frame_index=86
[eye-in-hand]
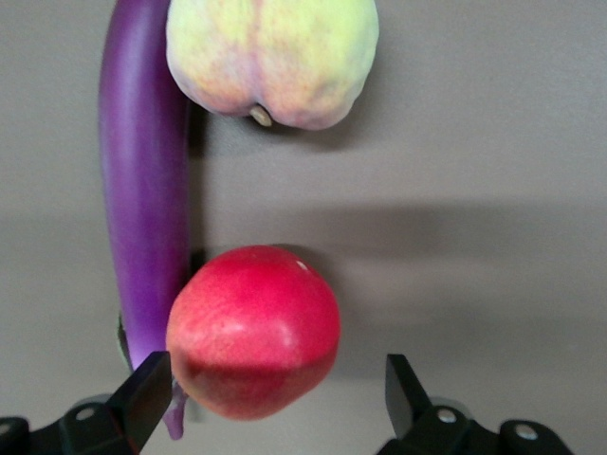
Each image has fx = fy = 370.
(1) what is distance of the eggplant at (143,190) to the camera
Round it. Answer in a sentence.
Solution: The eggplant at (143,190) sits about 7 in away.
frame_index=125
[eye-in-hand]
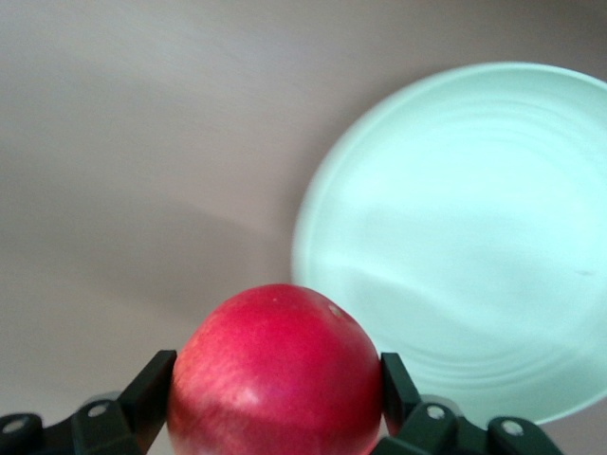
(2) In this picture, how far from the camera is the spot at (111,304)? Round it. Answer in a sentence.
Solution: It's about 10 in away.
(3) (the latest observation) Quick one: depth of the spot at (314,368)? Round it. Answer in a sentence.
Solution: Its depth is about 5 in.
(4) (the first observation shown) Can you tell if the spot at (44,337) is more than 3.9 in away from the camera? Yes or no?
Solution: yes
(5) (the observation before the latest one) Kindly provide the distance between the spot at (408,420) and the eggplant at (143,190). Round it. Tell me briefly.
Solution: Around 6 in.
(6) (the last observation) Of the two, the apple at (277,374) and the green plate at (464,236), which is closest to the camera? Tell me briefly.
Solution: The apple, I think.
